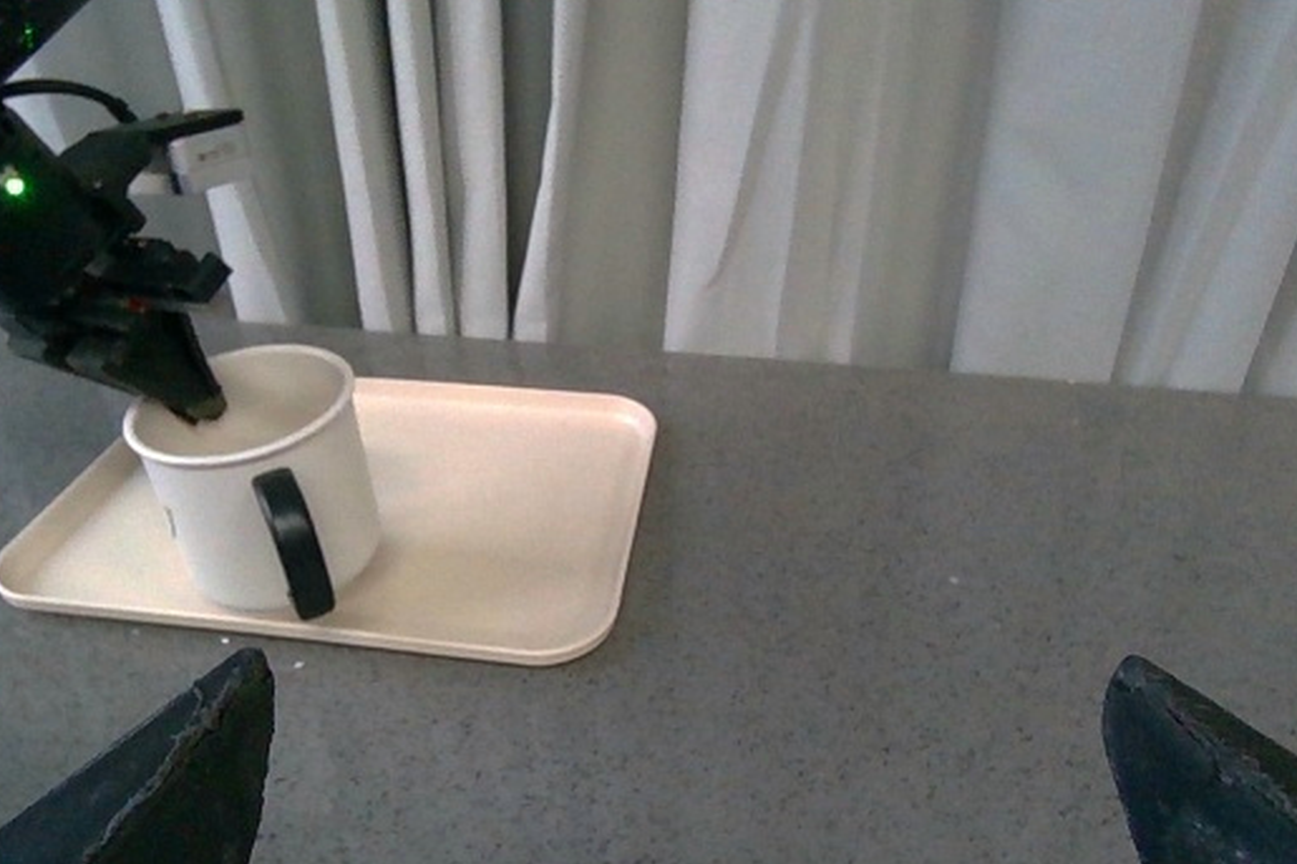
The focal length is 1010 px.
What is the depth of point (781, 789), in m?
0.38
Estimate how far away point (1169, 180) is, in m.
0.56
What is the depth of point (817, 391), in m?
0.65
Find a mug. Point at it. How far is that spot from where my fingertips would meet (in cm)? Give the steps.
Where the fingertips would meet: at (686, 683), depth ≈ 10.0 cm
Mug: at (268, 497), depth ≈ 40.7 cm
Ahead = object depth − fingertip depth = 40.7 − 10.0 = 30.7 cm
Right of the fingertips ≈ -14.6 cm
Down from the fingertips ≈ -0.6 cm
Straight-line distance = √(ahead² + right² + down²) = √(30.7² + (-14.6)² + (-0.6)²) = 34.0 cm
